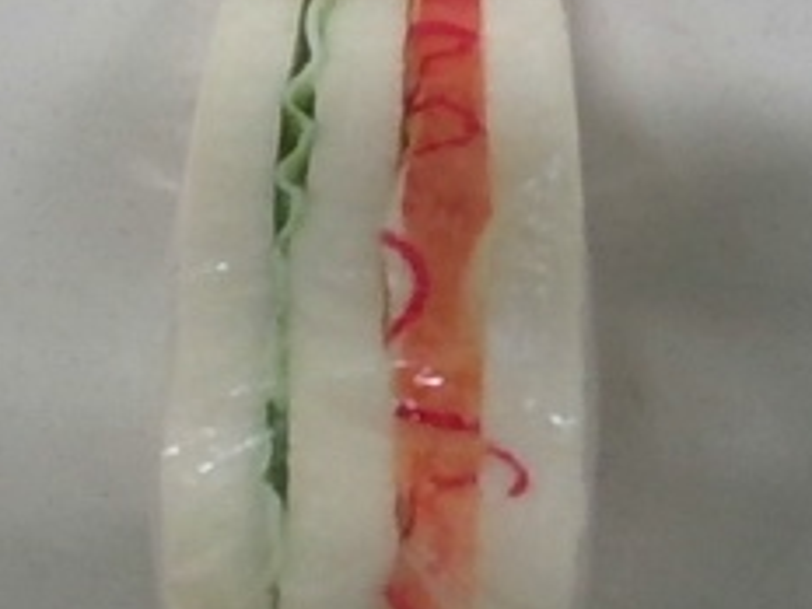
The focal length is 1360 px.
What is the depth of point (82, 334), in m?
0.219
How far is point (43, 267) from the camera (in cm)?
21.7
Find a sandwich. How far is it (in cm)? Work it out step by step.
Location: (376, 509)
Edges: (159, 500), (589, 500)
Size in the image = 589 - 159 = 430 px
Physical size ~ 4.8 cm
Depth = focal length * physical size / size in the image = 1360 * 4.8 / 430 = 15.2 cm
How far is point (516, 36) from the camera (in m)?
0.181
